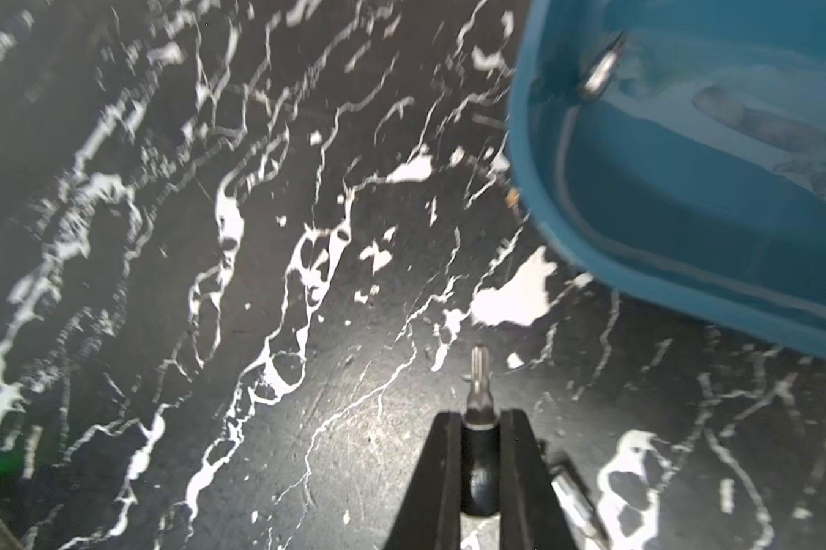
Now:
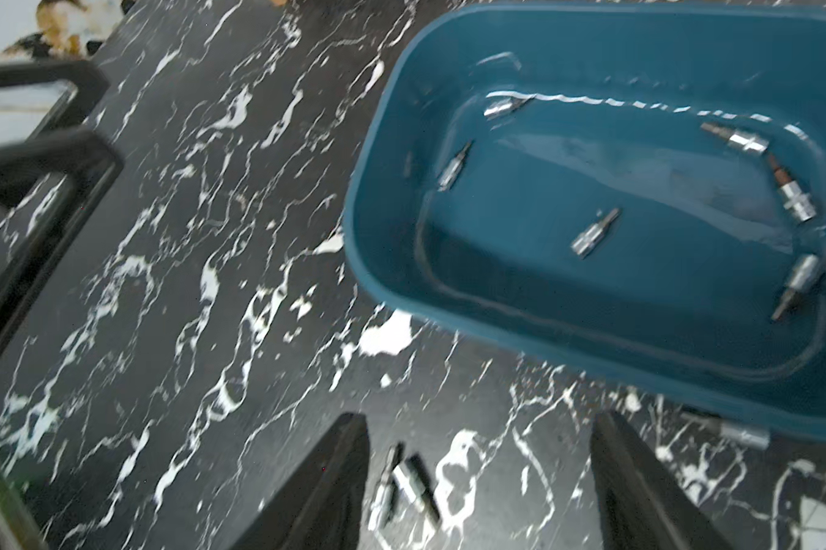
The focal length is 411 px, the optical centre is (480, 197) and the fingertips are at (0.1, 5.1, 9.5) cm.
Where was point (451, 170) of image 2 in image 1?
[602, 70]
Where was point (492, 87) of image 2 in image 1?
out of view
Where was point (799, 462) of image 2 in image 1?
out of view
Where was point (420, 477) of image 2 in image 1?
[578, 487]
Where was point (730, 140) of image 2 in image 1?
out of view
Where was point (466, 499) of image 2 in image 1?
[645, 517]
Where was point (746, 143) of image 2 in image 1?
out of view
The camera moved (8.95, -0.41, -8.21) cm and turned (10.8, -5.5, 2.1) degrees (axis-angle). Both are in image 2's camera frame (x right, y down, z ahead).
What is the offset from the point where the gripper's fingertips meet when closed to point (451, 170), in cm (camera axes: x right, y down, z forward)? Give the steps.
Match in image 1: (602, 70)
Lens distortion: small
Without the rotation = (602, 70) rotated by (-10.8, 5.5, -2.1) degrees = (637, 143)
Disparity in x = 637 - 451 = 186 px
Pixels from centre = 637 - 480 = 157 px
Depth = (focal length * move right - pixels from centre * move ahead) / disparity = (411 * 8.95 - 157 * (-8.21)) / 186 = (3678.45 - (-1288.97)) / 186 = 4967.42 / 186 = 26.7 cm
Right of the camera ≈ -1.9 cm
Down from the camera ≈ -1.6 cm
From the fingertips = (right, down, depth) - fingertips = (-1.9, -1.6, 26.7) - (0.1, 5.1, 9.5) = (-2.0, -6.7, 17.2) cm
If I closed now, would that point be between the fingertips? no
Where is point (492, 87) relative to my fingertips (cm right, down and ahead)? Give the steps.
Match in image 1: out of view, so can't triangulate
Depth by eye ≈ 27.8 cm
Right of the camera ≈ 0.8 cm
Down from the camera ≈ -7.0 cm
From the fingertips = (right, down, depth) - fingertips = (0.8, -7.0, 27.8) - (0.1, 5.1, 9.5) = (0.7, -12.1, 18.3) cm
If I closed now, would that point be between the fingertips? no
